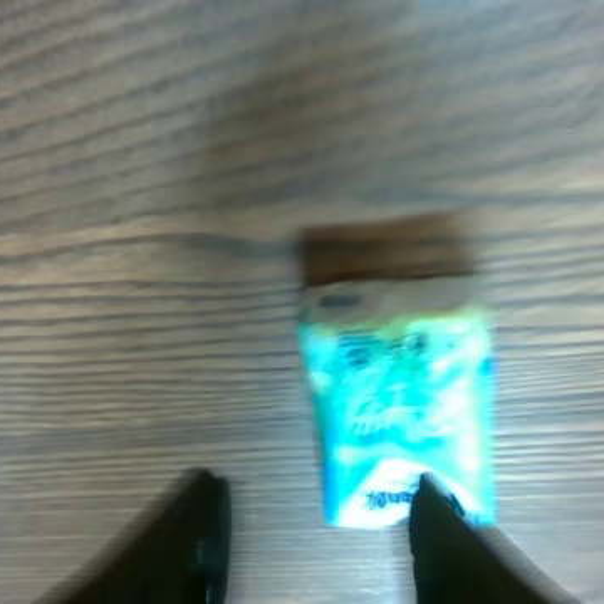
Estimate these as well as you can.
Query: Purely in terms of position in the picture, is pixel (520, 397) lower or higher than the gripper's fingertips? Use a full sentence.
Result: Pixel (520, 397) is higher in the picture.
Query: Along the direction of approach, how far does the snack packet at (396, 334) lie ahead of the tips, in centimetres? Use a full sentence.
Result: Along the tool axis, the snack packet at (396, 334) sits beyond the tool tip by 5.1 centimetres.
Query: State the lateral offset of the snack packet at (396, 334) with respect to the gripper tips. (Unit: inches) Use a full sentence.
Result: With respect to the gripper tips, the lateral displacement of the snack packet at (396, 334) is 0.9 inches right.
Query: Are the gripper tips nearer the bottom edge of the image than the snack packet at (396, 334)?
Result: Yes.
